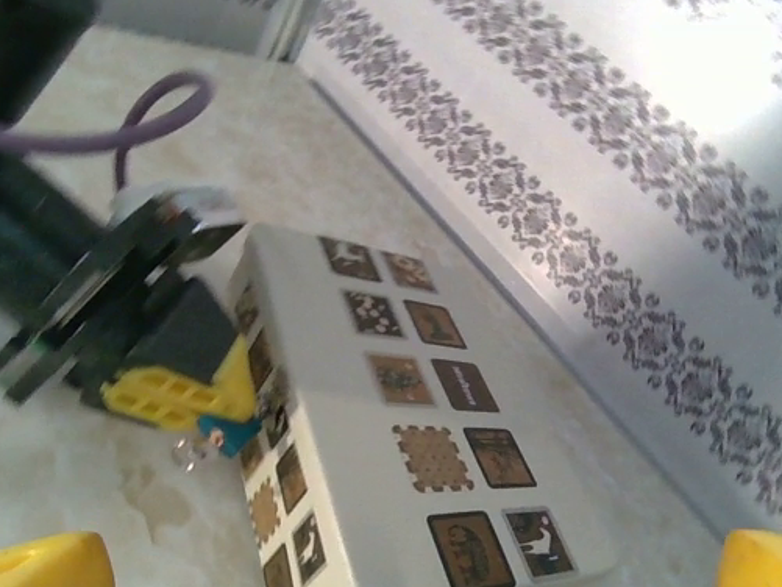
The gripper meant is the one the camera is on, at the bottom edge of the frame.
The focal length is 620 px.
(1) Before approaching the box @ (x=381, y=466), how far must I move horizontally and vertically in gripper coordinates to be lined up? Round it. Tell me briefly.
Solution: Go 1 cm to the left and 12 cm down.
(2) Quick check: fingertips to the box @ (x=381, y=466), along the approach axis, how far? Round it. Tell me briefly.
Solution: Roughly 17 cm ahead of the tips.
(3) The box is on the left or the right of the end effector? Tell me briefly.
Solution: My answer: left.
